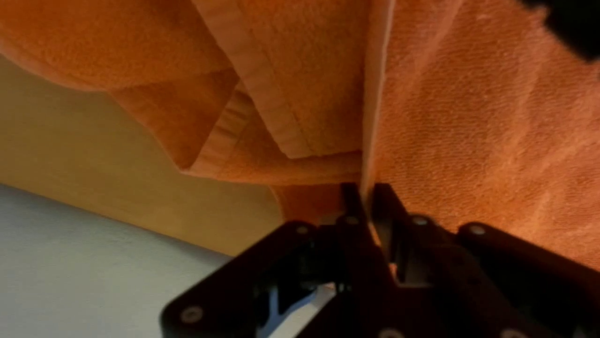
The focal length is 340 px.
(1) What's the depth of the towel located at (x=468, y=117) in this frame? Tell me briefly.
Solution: From where the picture was taken, the towel located at (x=468, y=117) is about 15.1 centimetres away.
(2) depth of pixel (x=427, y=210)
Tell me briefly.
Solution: Pixel (x=427, y=210) lies at roughly 17.7 centimetres from the camera.
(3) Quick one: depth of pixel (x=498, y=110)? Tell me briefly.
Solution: Seen from the camera, pixel (x=498, y=110) lies at a depth of 15.1 centimetres.
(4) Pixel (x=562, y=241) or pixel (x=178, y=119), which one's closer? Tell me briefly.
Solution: Of pixel (x=178, y=119) and pixel (x=562, y=241), the one in front from the camera's view is pixel (x=178, y=119).
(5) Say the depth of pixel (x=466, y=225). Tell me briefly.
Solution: The distance from the camera to pixel (x=466, y=225) is 12.3 centimetres.
